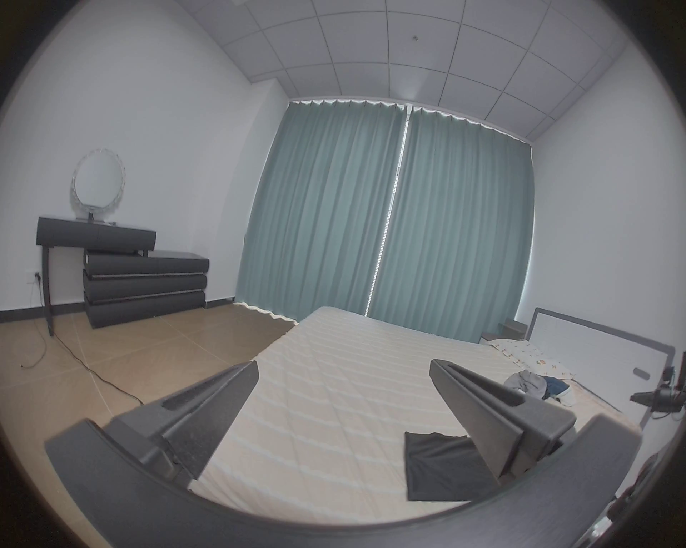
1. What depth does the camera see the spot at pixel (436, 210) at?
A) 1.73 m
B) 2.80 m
A
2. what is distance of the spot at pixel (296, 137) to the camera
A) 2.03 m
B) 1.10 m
A
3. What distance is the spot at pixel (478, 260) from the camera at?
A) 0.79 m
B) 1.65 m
B
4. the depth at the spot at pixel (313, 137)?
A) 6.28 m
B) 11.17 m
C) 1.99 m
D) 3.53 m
C
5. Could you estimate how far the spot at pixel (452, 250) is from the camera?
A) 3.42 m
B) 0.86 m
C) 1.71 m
C
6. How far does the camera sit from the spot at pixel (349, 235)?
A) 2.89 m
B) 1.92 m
B
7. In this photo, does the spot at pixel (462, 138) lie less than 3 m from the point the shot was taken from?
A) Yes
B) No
A
